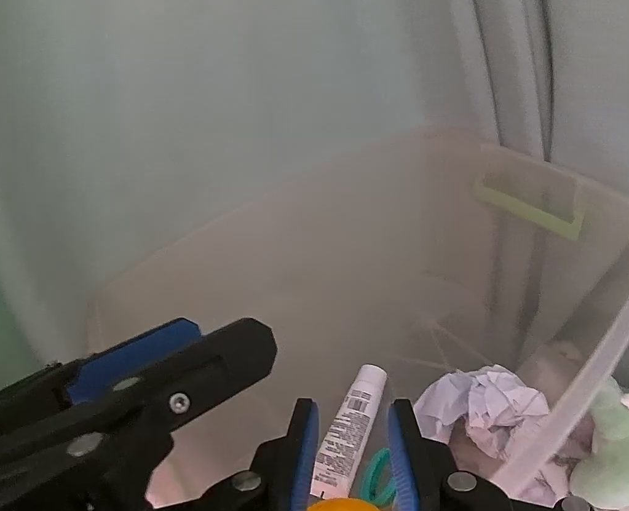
How far back from the lens is the point at (532, 449)?
Its depth is about 0.129 m.

The point at (339, 96) or the point at (566, 502), which one's closer?
The nearer one is the point at (566, 502).

What's the camera's distance to the point at (364, 109)?
I'd estimate 0.394 m.

Is the distance from the camera to the point at (200, 447) greater than the distance to the point at (26, 257)?
Yes

Can you tell how far the point at (627, 460) is from the camera?
I'd say 0.200 m.

